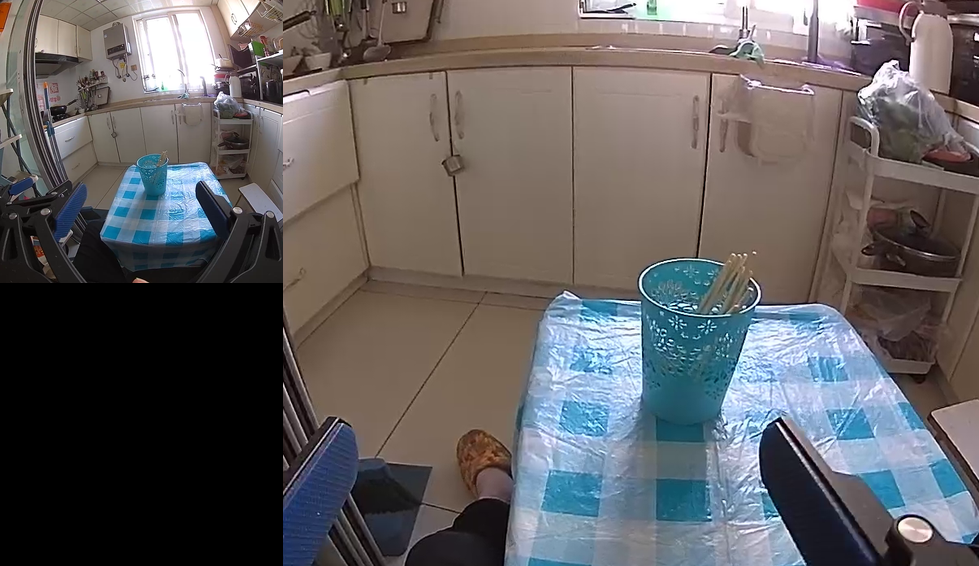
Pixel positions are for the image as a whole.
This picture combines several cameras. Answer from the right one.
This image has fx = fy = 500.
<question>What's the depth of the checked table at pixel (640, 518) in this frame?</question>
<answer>about 44.1 cm</answer>
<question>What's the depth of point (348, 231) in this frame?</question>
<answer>about 142.4 cm</answer>
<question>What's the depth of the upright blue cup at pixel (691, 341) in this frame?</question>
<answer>about 49.7 cm</answer>
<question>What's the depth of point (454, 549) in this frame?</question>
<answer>about 41.4 cm</answer>
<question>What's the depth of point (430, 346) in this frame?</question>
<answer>about 133.8 cm</answer>
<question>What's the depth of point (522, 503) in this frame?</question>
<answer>about 44.1 cm</answer>
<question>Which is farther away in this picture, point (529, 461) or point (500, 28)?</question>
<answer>point (500, 28)</answer>
